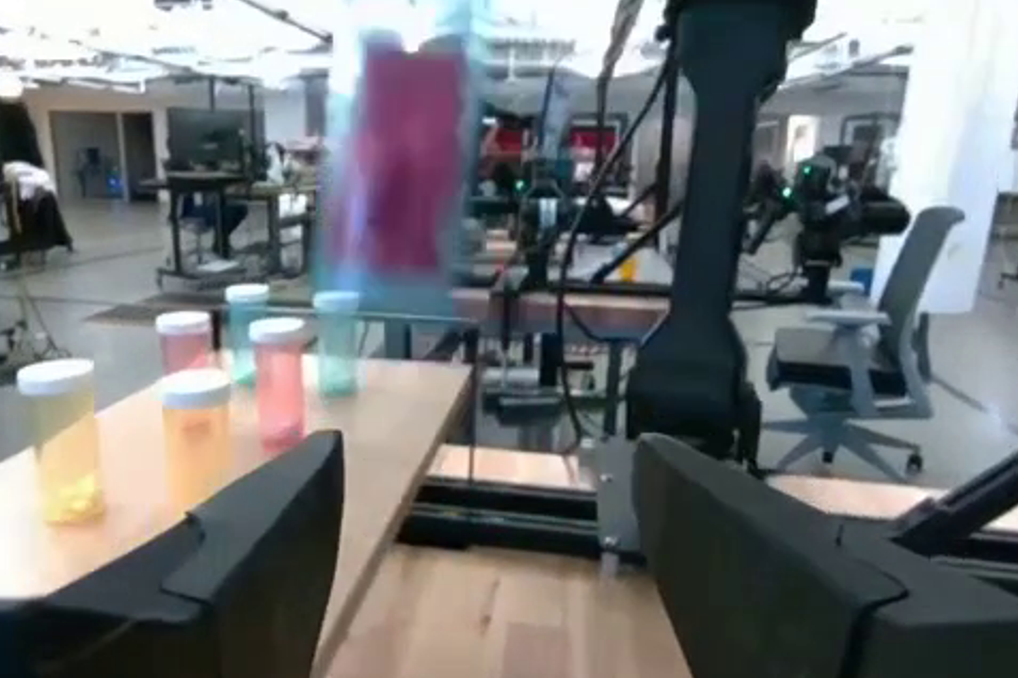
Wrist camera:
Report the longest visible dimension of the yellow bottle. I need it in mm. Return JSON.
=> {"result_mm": 65}
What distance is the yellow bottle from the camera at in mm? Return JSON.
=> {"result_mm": 267}
